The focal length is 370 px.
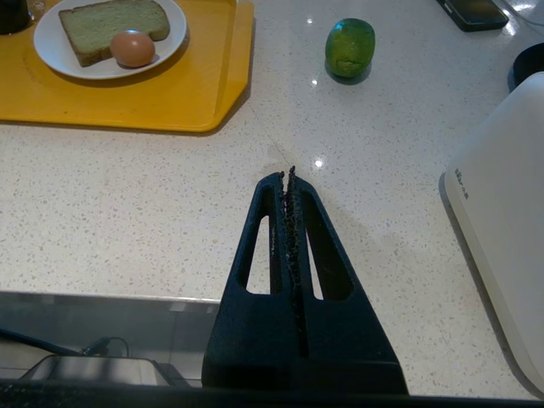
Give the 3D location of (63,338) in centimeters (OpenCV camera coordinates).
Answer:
(-61.6, 39.4, 103.0)

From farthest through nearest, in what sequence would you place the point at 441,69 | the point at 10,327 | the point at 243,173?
1. the point at 10,327
2. the point at 441,69
3. the point at 243,173

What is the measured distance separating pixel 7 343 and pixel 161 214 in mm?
1016

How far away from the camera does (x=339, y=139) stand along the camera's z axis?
427 mm

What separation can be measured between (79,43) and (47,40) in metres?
0.05

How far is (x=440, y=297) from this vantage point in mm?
329

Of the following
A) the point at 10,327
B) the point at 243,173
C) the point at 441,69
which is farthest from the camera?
the point at 10,327

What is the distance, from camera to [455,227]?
369mm

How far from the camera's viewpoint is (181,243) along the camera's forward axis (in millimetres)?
352

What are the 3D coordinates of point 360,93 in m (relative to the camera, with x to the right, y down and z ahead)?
(0.110, -0.140, 0.469)

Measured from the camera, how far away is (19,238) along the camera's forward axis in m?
0.35

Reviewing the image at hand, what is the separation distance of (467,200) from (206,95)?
0.32 meters

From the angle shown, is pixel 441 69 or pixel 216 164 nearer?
pixel 216 164

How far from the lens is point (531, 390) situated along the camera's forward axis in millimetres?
294

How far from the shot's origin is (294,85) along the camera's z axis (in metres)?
0.47

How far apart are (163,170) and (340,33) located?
272mm

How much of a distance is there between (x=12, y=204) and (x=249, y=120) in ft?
0.90

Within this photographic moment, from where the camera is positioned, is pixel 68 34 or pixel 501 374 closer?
pixel 501 374

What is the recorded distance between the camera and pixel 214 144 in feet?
1.37

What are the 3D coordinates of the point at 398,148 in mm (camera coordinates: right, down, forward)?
(141, -62, 420)

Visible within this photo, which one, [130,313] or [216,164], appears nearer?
[130,313]

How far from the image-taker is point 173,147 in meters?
0.42

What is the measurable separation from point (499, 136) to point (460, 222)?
91 millimetres
